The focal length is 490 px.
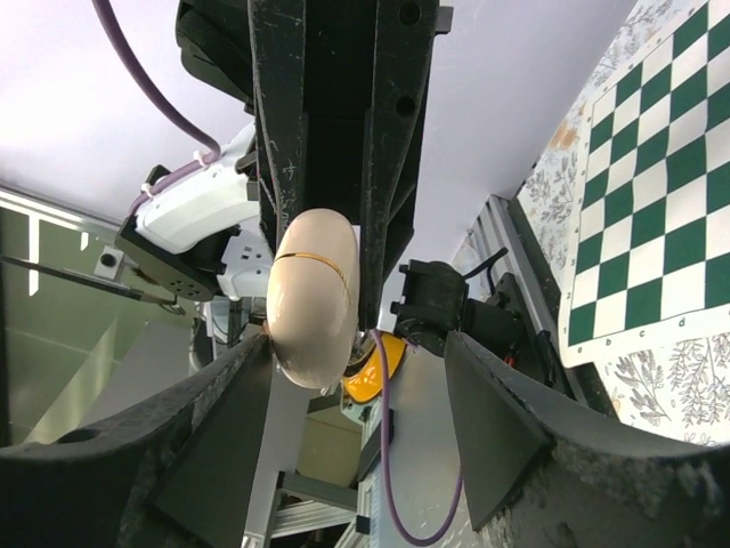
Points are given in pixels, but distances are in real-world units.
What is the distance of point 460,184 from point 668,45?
0.36 m

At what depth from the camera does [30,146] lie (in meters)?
0.79

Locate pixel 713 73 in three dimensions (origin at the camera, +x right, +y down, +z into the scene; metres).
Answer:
(0.285, -0.164, 0.403)

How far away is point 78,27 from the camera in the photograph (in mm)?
687

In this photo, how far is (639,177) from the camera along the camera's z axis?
45.0 centimetres

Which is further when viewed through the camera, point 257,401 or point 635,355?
point 635,355

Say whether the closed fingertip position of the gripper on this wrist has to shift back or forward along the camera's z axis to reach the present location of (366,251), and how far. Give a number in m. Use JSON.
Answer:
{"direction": "forward", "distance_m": 0.021}

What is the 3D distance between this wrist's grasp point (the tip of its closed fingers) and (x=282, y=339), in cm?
2.6

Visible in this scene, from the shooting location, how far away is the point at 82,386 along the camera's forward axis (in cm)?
335.2

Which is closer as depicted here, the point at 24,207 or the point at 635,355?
the point at 635,355

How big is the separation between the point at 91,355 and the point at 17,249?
81.4 cm

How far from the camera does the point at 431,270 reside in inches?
20.85

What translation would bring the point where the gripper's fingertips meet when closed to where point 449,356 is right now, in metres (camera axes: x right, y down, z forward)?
(0.027, 0.004, -0.008)

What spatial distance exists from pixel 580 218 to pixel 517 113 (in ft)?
0.89

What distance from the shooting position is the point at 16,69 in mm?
724

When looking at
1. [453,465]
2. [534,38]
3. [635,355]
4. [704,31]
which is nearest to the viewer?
[635,355]

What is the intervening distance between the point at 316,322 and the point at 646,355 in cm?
33.4

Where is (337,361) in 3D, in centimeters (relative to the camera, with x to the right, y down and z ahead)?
(-0.8, 2.4, 13.7)

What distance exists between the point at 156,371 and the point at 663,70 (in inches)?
97.32

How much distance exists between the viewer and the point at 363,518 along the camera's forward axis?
2.723ft

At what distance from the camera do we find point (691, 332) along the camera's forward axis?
1.107 feet

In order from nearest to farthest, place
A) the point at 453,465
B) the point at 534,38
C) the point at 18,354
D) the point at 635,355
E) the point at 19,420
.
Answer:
the point at 635,355, the point at 453,465, the point at 534,38, the point at 18,354, the point at 19,420

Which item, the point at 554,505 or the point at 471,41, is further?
the point at 471,41

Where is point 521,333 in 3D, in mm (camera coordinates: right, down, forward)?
(172, 66, 540)

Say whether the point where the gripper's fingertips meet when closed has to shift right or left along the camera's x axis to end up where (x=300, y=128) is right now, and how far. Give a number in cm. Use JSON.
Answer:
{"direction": "left", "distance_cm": 2.1}

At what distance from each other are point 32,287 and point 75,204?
253.7cm

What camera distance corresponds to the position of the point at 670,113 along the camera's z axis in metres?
0.44
